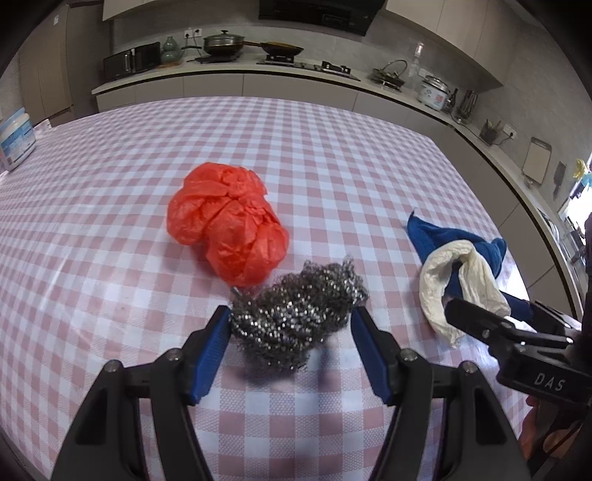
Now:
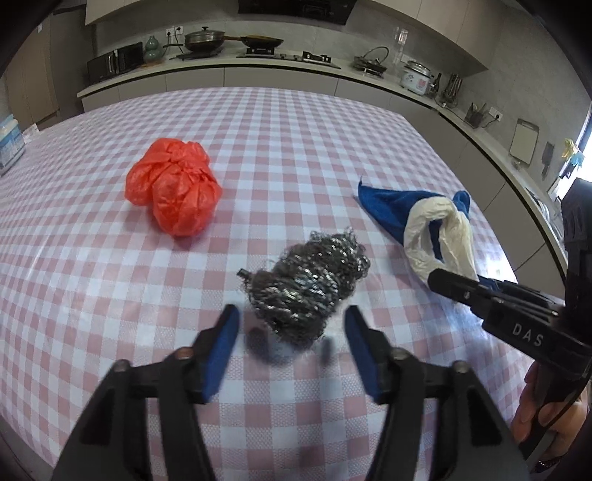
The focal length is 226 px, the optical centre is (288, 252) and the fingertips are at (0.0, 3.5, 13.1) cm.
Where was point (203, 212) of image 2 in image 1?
[273, 264]
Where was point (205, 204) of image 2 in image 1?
[276, 255]
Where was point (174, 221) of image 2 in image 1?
[238, 271]
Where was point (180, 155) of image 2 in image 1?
[239, 189]
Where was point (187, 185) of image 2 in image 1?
[253, 230]
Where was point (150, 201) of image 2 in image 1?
[203, 242]
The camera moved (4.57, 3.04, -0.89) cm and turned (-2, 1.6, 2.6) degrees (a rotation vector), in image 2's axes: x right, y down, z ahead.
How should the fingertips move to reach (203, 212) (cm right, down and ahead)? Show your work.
In image 1: (273, 264)
Lens distortion: too large to triangulate
Estimated depth ≈ 14.5 cm
Right of the camera ≈ -5.8 cm
Down from the camera ≈ -2.7 cm
Offset = (right, down, depth) − fingertips = (-5.8, -2.7, 14.5) − (0.0, 3.5, 13.1) = (-5.8, -6.2, 1.4) cm
Between the fingers? no
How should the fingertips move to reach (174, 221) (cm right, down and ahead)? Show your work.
In image 1: (238, 271)
Lens distortion: too large to triangulate
Estimated depth ≈ 14.2 cm
Right of the camera ≈ -7.9 cm
Down from the camera ≈ -2.1 cm
Offset = (right, down, depth) − fingertips = (-7.9, -2.1, 14.2) − (0.0, 3.5, 13.1) = (-7.9, -5.6, 1.1) cm
Between the fingers? no
